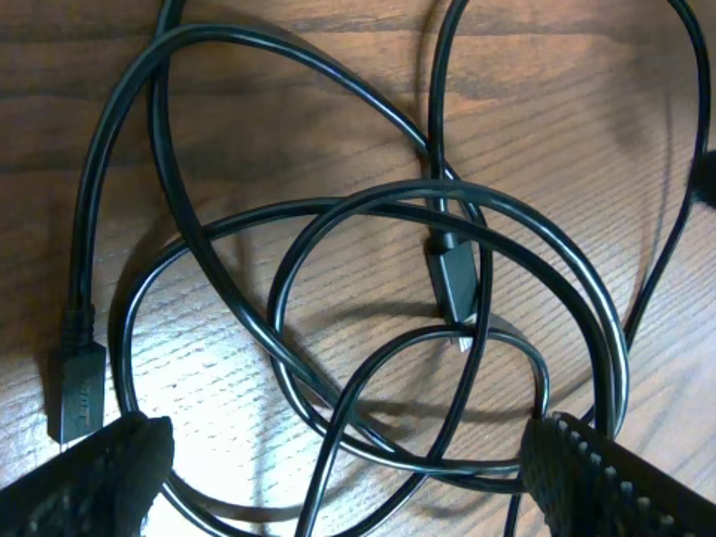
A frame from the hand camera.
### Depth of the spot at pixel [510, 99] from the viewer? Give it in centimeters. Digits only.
17.4

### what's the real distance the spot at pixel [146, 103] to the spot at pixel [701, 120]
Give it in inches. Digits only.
10.3

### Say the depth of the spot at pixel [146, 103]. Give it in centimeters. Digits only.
11.1

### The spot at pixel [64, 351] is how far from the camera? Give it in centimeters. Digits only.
10.7

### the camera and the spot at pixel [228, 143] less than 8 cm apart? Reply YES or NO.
NO

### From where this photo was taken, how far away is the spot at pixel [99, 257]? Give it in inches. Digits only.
4.4

